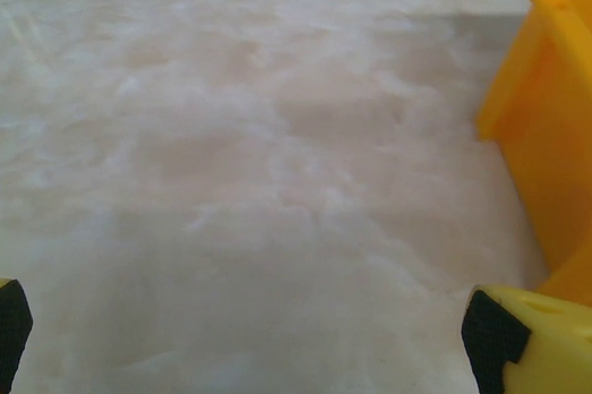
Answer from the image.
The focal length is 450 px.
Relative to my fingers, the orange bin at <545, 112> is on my right.
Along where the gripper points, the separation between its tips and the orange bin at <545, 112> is 9.7 cm.
